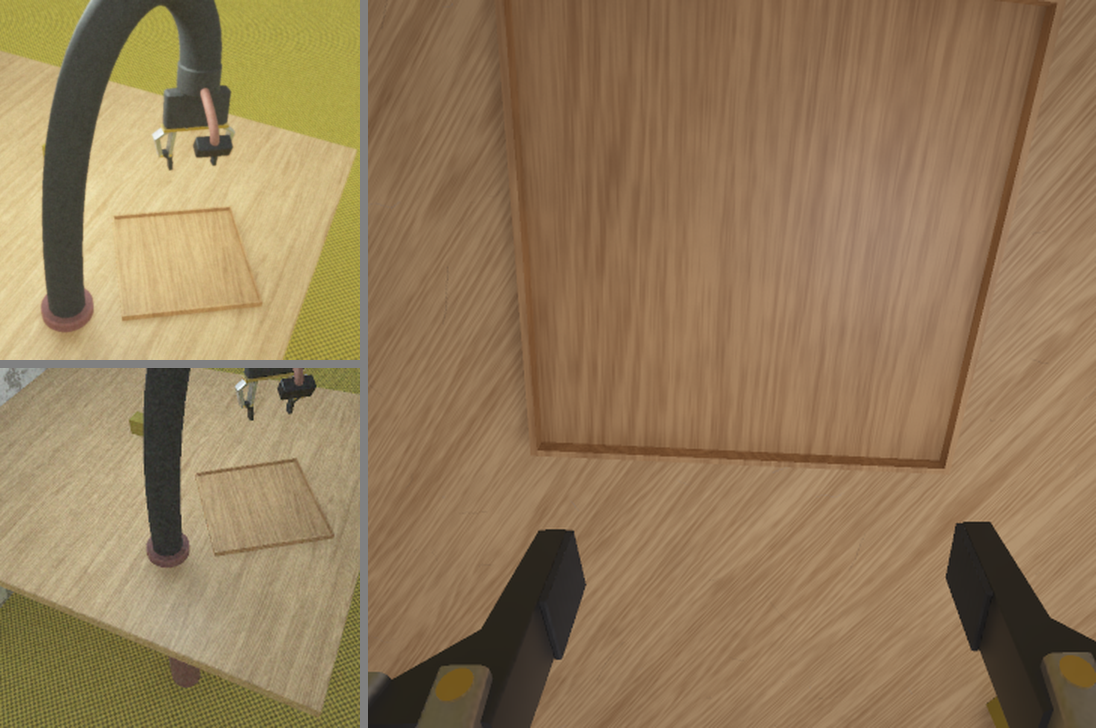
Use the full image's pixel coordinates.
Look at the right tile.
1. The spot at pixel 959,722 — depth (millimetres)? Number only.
453
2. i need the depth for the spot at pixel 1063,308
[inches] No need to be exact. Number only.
13
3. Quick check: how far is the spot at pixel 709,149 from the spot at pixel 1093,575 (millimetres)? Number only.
387
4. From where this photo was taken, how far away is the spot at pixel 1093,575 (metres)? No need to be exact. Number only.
0.40
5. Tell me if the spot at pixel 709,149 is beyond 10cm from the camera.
Yep
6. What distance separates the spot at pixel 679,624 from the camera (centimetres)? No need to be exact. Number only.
41
